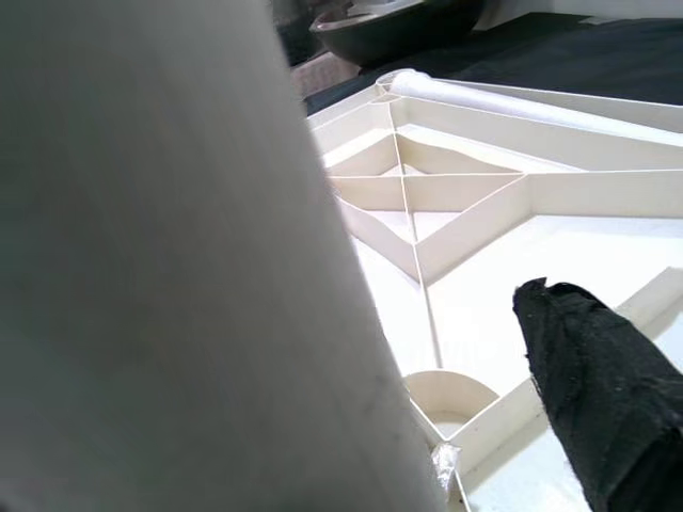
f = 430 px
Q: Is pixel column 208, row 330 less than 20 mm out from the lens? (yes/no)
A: No
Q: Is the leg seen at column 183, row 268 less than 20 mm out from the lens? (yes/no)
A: No
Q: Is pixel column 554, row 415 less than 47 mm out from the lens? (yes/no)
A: No
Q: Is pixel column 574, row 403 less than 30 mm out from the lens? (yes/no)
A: No
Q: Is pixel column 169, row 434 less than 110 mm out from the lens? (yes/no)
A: Yes
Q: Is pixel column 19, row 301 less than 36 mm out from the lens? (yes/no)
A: No
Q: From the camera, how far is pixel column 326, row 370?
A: About 61 mm
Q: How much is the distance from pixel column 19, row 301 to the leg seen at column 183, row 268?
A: About 18 mm
